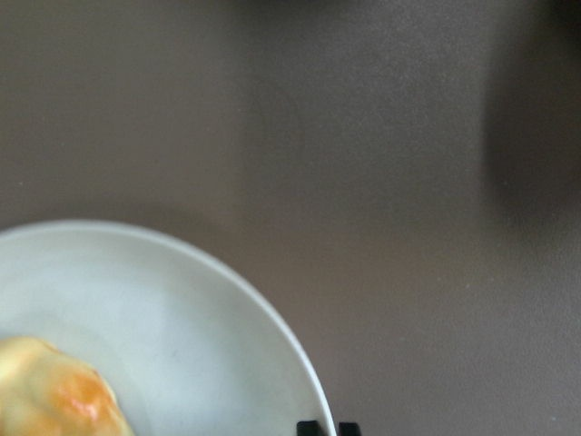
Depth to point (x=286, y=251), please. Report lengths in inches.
6.7 in
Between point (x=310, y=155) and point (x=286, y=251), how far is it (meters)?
0.040 m
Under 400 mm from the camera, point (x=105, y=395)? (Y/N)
Y
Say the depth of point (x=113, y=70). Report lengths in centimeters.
18.7 cm
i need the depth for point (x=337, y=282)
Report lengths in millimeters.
167 mm
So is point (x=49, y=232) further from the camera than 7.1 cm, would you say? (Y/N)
Y
